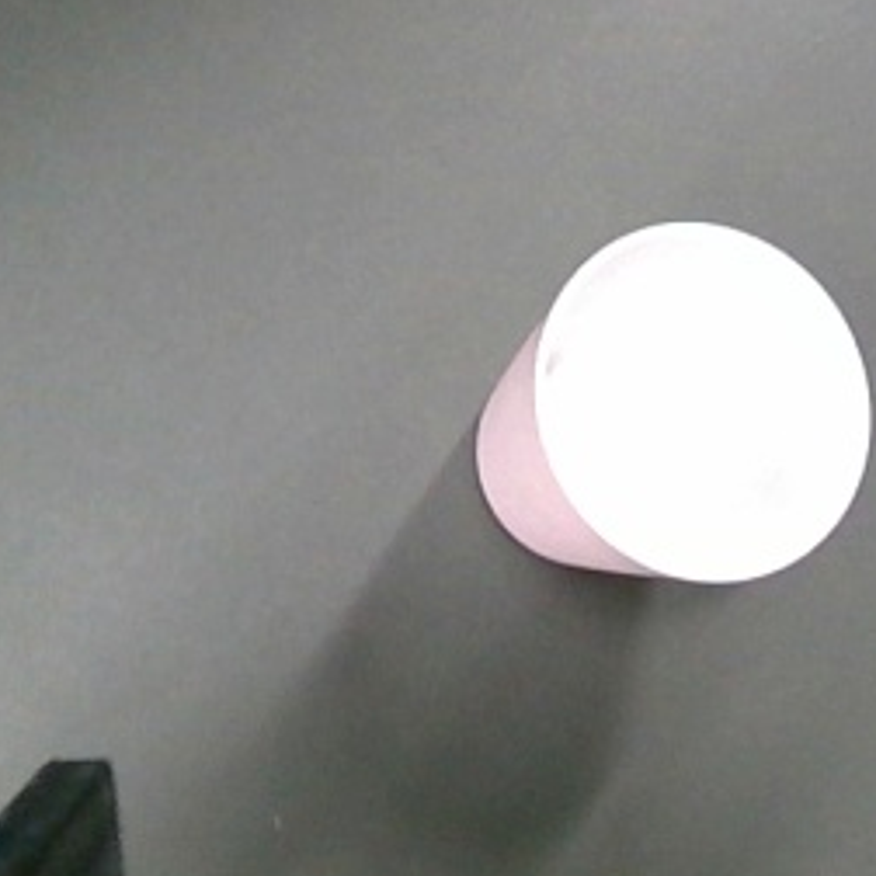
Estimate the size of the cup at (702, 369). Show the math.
Real size ~ 7.4 cm
Edges: (702, 224), (702, 582)
Size in the image = 582 - 224 = 358 px
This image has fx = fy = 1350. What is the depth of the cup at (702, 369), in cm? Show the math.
Depth = focal length * real size / size in the image = 1350 * 7.4 / 358 = 27.9 cm
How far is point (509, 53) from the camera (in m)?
0.37
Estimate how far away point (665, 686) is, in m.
0.34
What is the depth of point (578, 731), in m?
0.33
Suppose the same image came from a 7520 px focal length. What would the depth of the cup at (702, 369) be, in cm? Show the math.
Depth = focal length * real size / size in the image = 7520 * 7.4 / 358 = 155.4 cm
